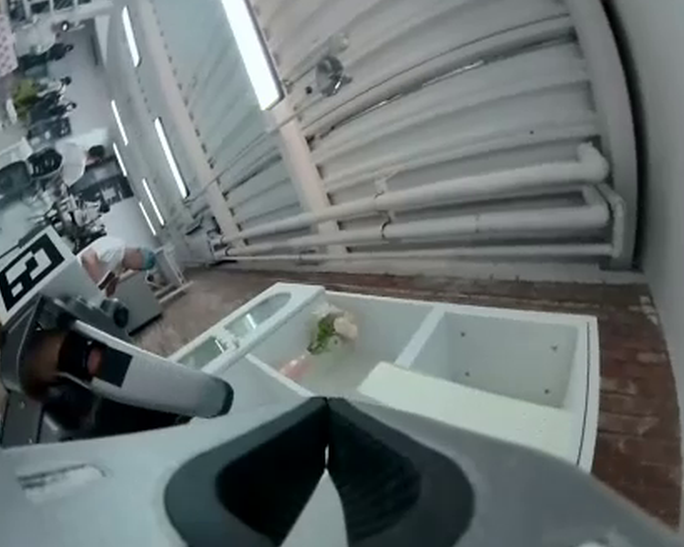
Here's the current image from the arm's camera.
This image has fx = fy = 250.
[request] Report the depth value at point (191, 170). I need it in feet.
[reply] It's about 10.4 feet away.
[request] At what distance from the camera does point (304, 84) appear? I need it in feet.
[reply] 5.0 feet from the camera.
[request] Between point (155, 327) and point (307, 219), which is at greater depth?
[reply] The more distant is point (155, 327).
